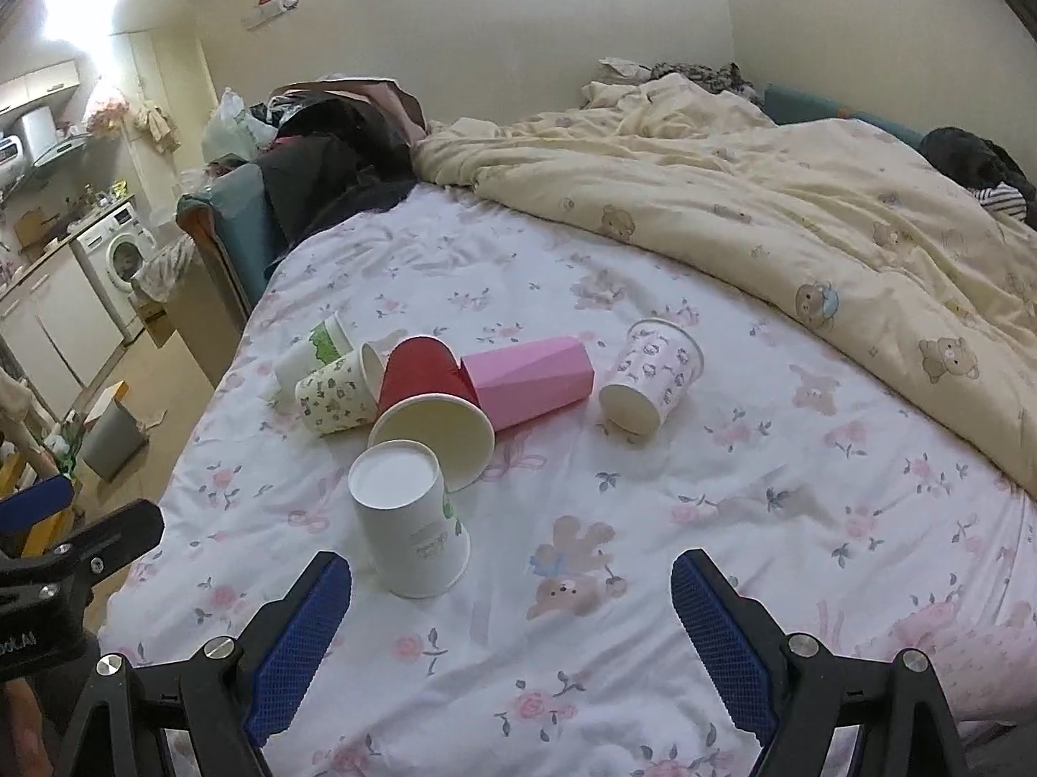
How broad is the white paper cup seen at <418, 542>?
2.0 inches

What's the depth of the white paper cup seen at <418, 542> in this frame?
9.3 inches

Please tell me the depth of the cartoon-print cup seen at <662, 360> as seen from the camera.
12.1 inches

